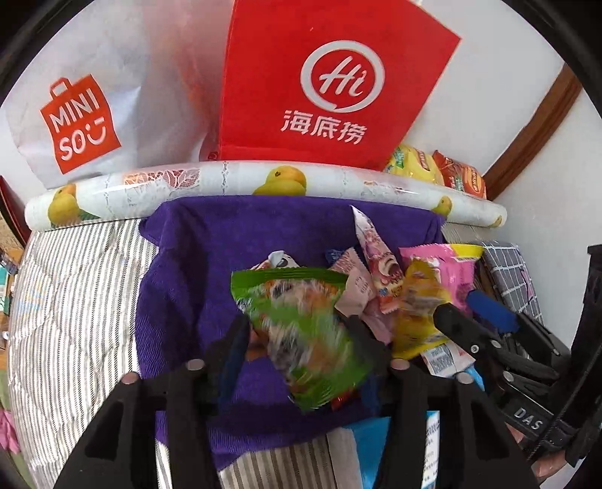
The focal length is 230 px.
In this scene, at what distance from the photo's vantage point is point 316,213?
0.241m

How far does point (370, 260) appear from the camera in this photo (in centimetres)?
21.2

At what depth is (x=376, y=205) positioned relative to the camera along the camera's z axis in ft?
0.844

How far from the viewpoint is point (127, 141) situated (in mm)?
150

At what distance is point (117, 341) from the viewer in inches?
5.83

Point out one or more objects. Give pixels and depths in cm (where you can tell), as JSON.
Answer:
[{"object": "blurred green snack packet", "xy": [301, 320]}, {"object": "purple cloth", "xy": [211, 263], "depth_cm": 20.1}]

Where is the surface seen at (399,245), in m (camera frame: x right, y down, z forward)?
(0.130, -0.021, 0.271)

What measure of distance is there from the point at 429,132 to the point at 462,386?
473mm

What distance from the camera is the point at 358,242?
0.257 m

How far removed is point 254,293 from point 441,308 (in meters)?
0.120

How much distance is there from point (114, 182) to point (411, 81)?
1.053 ft

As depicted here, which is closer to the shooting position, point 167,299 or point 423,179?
point 167,299

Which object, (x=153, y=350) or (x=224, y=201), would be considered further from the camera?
(x=224, y=201)

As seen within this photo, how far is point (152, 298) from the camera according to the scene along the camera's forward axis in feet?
0.451

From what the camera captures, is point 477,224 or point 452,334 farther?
point 477,224

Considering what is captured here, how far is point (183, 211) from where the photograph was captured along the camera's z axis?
0.188 m

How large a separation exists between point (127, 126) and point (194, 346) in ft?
0.663

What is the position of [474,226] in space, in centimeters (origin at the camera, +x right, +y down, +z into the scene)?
(36.1, -7.2, 36.4)
